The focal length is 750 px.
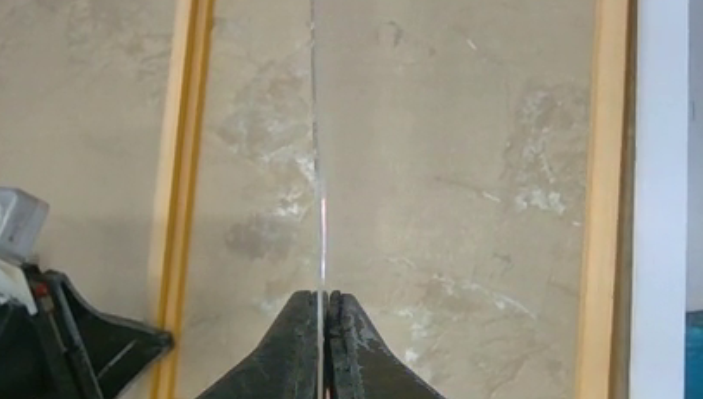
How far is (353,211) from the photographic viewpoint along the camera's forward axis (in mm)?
507

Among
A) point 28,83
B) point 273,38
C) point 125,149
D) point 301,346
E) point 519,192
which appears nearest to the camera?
point 301,346

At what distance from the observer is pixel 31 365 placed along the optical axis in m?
0.453

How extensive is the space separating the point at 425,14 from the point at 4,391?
0.351m

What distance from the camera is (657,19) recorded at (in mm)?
425

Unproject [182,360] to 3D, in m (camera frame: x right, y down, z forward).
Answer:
(-0.128, 0.121, 0.567)

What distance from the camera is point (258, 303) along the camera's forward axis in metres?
0.539

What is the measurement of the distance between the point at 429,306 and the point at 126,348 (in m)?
0.210

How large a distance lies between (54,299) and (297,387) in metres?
0.413

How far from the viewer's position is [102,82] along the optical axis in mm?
635

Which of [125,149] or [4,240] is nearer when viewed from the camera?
[4,240]

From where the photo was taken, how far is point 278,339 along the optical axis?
4.43 inches

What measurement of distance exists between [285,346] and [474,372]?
370mm

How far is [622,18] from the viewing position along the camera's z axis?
1.418 feet

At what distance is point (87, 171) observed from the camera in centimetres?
63.3

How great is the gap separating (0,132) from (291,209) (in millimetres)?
337

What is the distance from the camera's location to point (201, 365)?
55.8cm

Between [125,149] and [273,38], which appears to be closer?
[273,38]

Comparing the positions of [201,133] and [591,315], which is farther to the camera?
[201,133]

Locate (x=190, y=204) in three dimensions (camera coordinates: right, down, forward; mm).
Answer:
(-124, 4, 577)

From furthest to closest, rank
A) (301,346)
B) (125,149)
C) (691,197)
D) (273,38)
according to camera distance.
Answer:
(125,149)
(273,38)
(691,197)
(301,346)

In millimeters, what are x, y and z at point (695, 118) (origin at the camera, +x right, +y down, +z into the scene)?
(188, -45, 412)

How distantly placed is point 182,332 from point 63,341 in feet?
0.381
